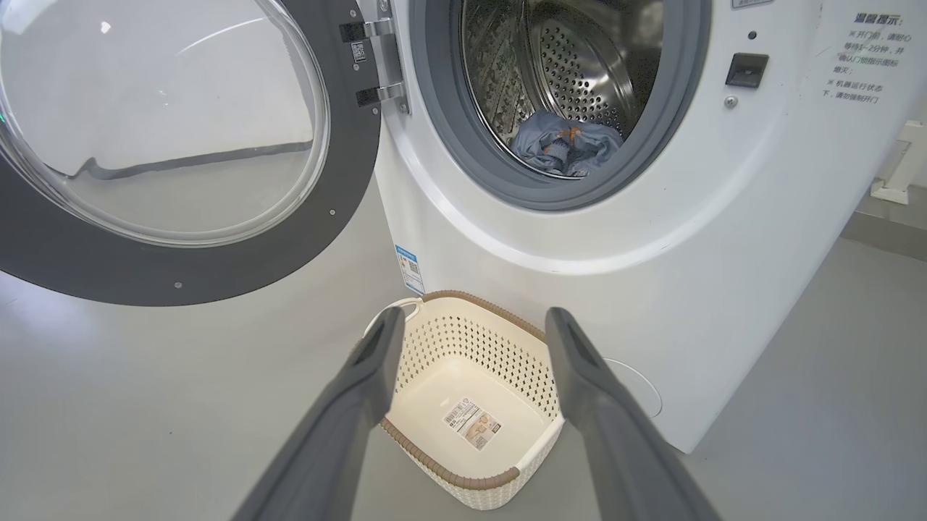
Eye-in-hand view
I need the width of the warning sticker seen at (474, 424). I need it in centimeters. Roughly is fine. roughly 5cm
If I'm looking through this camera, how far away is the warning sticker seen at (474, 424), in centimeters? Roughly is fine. That's 50cm.
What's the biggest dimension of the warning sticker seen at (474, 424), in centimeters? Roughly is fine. That's around 7cm.
